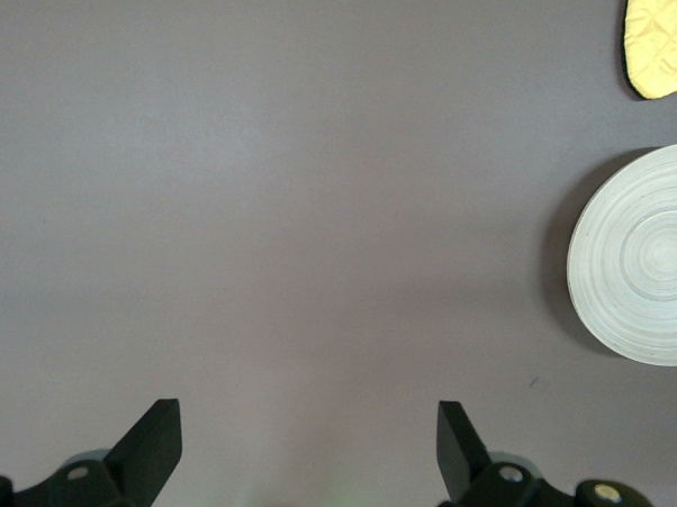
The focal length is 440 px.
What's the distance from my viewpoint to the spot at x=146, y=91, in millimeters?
585mm.
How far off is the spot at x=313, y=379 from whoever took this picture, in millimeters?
652mm.
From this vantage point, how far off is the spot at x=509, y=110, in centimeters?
58.1cm.
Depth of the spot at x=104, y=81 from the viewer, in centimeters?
58.4cm.
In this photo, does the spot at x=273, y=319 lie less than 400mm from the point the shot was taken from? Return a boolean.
False
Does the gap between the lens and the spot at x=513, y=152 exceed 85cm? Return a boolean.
False
